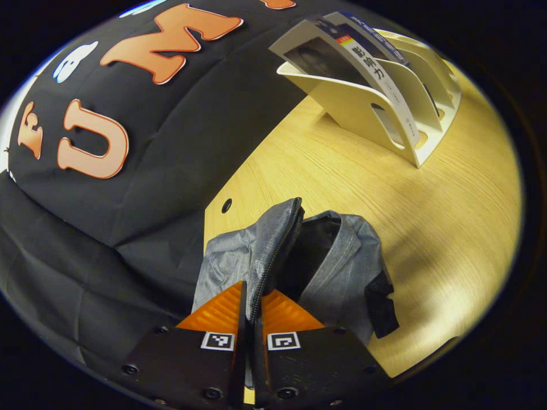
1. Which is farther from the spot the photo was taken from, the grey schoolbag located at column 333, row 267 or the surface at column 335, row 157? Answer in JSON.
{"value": "surface at column 335, row 157"}
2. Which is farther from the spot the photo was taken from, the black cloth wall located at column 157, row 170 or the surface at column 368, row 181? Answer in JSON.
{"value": "black cloth wall located at column 157, row 170"}
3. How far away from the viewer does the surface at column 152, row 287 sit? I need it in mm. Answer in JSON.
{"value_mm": 673}
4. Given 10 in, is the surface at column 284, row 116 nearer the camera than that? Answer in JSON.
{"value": false}
